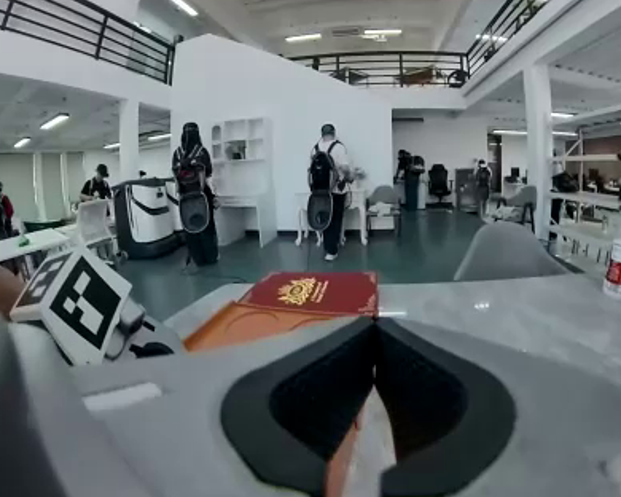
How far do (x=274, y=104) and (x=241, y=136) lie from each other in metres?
0.716

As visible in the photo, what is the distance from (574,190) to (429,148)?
3638mm

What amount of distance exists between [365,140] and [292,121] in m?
1.151

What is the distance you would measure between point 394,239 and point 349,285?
9.889 ft

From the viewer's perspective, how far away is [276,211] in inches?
152.15

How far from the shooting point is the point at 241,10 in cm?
488.4

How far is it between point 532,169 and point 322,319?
3.221m

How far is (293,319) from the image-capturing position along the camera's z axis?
38.9cm

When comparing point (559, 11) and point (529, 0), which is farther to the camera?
point (529, 0)

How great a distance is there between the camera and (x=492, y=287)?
1.553 feet

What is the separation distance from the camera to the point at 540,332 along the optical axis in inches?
11.82

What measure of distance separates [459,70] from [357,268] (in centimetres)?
480.3

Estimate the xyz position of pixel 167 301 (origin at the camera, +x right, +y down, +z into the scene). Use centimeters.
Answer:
(-130.1, 50.8, 219.6)

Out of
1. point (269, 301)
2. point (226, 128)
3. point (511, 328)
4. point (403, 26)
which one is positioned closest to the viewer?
point (511, 328)

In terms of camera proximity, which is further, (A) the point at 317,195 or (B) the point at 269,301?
(A) the point at 317,195

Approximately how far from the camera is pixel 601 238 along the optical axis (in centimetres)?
123.6

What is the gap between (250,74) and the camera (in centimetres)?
324.7

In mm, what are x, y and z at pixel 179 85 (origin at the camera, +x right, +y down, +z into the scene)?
(-2527, -2710, 3647)

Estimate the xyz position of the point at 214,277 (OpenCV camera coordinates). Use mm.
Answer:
(-1026, 326, 2654)

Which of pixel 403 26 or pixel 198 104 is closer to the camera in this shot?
pixel 198 104

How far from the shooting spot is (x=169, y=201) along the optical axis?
3566 millimetres

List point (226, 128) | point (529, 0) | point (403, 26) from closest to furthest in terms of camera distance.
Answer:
point (529, 0), point (226, 128), point (403, 26)

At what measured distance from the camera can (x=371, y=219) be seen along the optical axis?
3.509m
